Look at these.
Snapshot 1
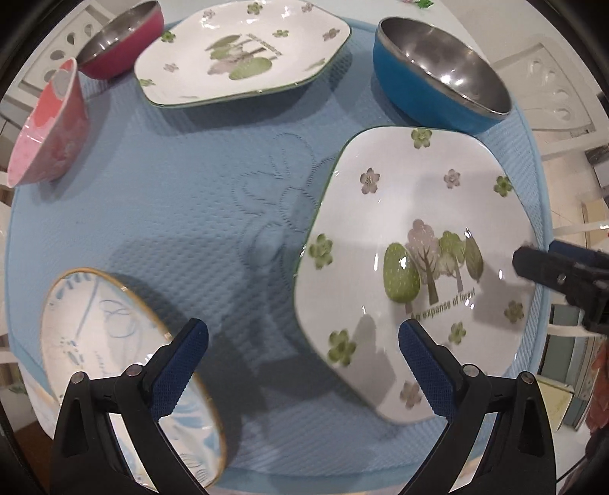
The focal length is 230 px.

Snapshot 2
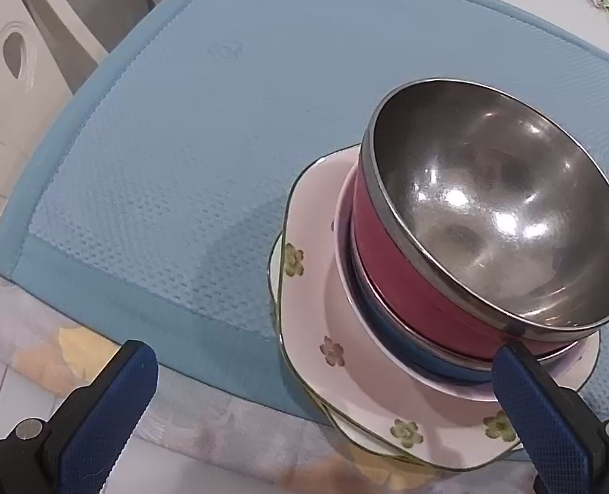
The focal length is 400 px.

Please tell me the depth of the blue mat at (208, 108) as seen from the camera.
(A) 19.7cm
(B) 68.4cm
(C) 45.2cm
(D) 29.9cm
(D) 29.9cm
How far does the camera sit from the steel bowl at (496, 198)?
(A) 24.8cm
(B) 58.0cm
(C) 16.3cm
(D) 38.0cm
(C) 16.3cm
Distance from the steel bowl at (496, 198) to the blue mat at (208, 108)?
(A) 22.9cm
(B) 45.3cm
(A) 22.9cm
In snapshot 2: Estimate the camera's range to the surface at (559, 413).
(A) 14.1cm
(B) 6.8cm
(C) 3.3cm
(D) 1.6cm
(B) 6.8cm
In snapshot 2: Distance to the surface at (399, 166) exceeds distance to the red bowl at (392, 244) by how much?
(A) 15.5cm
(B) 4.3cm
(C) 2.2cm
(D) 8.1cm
(B) 4.3cm
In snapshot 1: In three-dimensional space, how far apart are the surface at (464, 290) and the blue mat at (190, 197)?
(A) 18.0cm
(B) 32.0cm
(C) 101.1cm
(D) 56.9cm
(A) 18.0cm
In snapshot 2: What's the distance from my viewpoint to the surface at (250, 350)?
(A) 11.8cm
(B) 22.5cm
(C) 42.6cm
(B) 22.5cm
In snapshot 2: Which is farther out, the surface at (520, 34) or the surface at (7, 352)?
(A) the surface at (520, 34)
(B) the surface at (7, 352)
(A) the surface at (520, 34)
